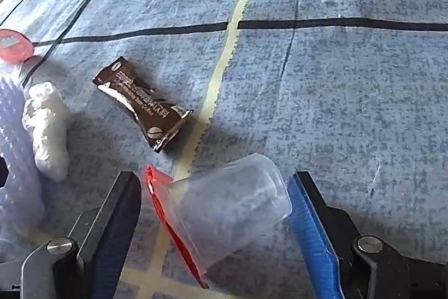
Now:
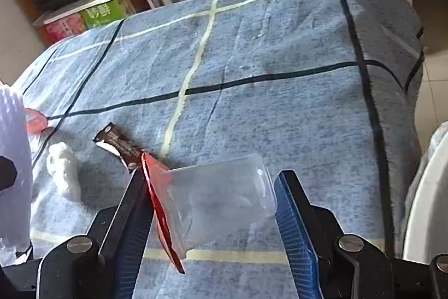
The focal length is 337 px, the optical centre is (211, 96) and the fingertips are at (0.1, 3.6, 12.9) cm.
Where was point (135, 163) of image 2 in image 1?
[158, 130]
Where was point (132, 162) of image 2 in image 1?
[155, 127]
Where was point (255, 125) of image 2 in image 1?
[360, 93]
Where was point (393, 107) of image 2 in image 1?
out of view
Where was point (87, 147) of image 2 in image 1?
[83, 90]
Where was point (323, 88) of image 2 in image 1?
out of view
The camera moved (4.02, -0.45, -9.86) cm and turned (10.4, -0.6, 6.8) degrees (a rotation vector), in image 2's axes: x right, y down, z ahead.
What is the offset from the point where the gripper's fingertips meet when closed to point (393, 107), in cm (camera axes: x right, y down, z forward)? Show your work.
Same point in image 1: out of view, so can't triangulate
Estimated depth ≈ 21.5 cm
Right of the camera ≈ 12.9 cm
Down from the camera ≈ 0.8 cm
From the fingertips = (right, down, depth) - fingertips = (12.9, 0.8, 21.5) - (0.1, 3.6, 12.9) = (12.8, -2.8, 8.6) cm
If I closed now, would that point be between the fingertips? no
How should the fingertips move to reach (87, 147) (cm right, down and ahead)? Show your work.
Same point in image 1: (83, 90)
Lens distortion: too large to triangulate
Estimated depth ≈ 30.9 cm
Right of the camera ≈ -12.1 cm
Down from the camera ≈ 4.9 cm
From the fingertips = (right, down, depth) - fingertips = (-12.1, 4.9, 30.9) - (0.1, 3.6, 12.9) = (-12.2, 1.3, 18.0) cm
If I closed now, would that point be between the fingertips? no
